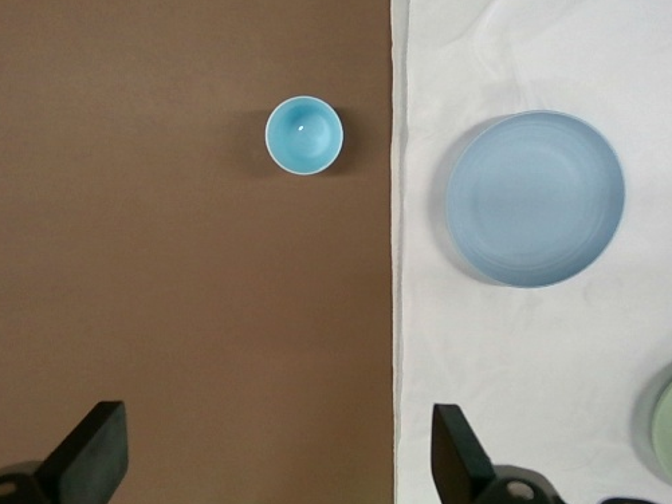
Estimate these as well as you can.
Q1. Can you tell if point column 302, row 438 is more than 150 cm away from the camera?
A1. No

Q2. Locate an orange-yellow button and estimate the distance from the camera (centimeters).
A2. I'd need a view that shows the orange-yellow button, and this one doesn't.

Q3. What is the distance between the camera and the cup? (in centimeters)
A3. I'd say 58.0 cm.

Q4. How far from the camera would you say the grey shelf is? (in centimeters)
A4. No grey shelf in view, so I can't say.

